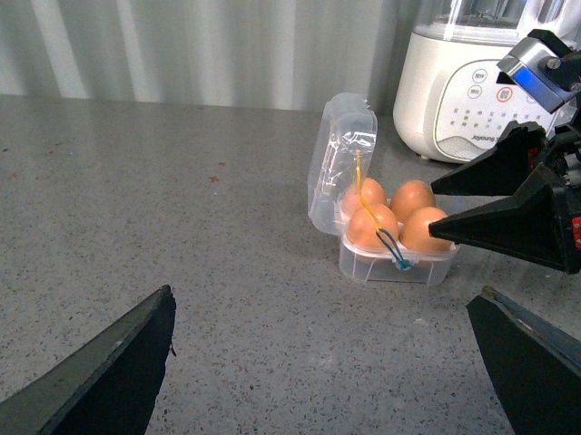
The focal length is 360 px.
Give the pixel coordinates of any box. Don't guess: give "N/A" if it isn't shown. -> column 395, row 263
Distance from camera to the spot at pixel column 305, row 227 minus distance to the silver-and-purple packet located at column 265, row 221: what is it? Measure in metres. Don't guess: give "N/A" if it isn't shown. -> N/A
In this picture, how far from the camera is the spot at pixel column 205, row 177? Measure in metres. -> 0.470 meters.
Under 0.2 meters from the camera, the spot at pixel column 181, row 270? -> No.
